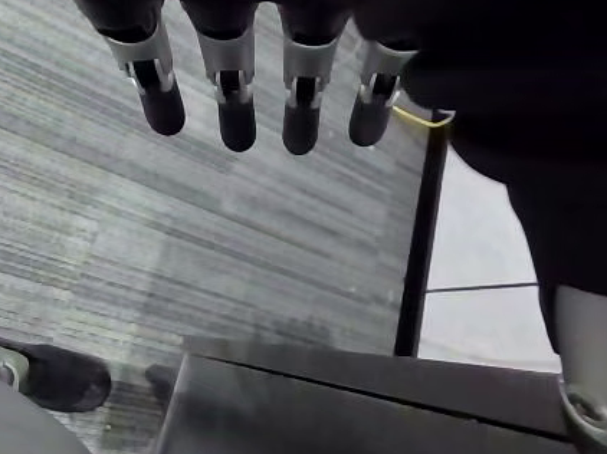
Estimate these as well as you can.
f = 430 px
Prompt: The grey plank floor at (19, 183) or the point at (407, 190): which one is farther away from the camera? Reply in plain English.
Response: Depth comparison of the grey plank floor at (19, 183) and the point at (407, 190): the farther is the point at (407, 190).

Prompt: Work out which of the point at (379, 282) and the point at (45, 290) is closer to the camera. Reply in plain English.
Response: Of the two, the point at (379, 282) and the point at (45, 290), the one nearest the camera is the point at (45, 290).

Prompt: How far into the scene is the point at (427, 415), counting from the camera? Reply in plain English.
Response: The camera is separated from the point at (427, 415) by 13.7 centimeters.

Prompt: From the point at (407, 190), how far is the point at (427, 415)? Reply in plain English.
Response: Taking depth into account, the point at (407, 190) and the point at (427, 415) are 74.5 centimeters apart.

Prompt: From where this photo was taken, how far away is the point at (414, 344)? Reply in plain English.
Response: From where the picture was taken, the point at (414, 344) is about 76.4 centimeters away.

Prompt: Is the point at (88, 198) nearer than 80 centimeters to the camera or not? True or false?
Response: true

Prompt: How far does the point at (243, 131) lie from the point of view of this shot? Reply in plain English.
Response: In this image, the depth of the point at (243, 131) is roughly 18.6 centimeters.

